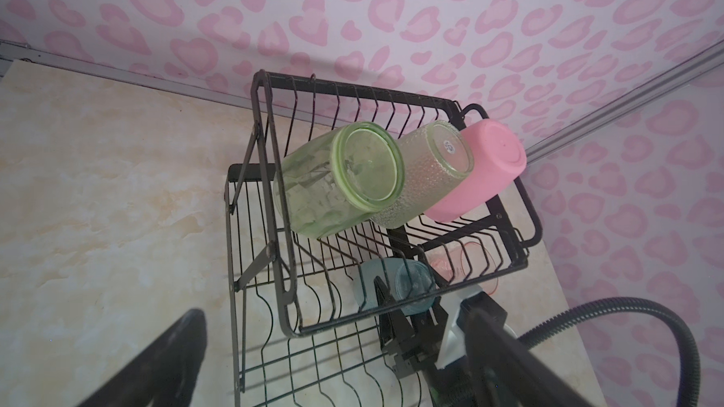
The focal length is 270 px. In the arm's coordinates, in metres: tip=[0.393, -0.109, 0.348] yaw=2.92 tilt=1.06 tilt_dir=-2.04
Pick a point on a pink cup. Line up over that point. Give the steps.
Pink cup: at (496, 146)
Spot straight below the gripper: (226, 342)
Error right in the picture ≈ 0.183 m
Error up in the picture ≈ 0.144 m
Picture right, in the arm's axes = (cos(yaw), sin(yaw)) = (cos(2.92), sin(2.92)) = (-0.976, 0.220)
Picture up, in the arm's axes = (-sin(yaw), cos(yaw)) = (-0.220, -0.976)
Move = error right * picture right + error up * picture up = 0.183 * (-0.976, 0.220) + 0.144 * (-0.220, -0.976) = (-0.210, -0.100) m
Goal = tip + move = (0.393, -0.109) + (-0.210, -0.100) = (0.183, -0.209) m
Length of the move = sqrt((-0.210)^2 + (-0.100)^2) = 0.233 m
Lined up before the move (within 0.02 m)? 0.233 >= 0.02, so no
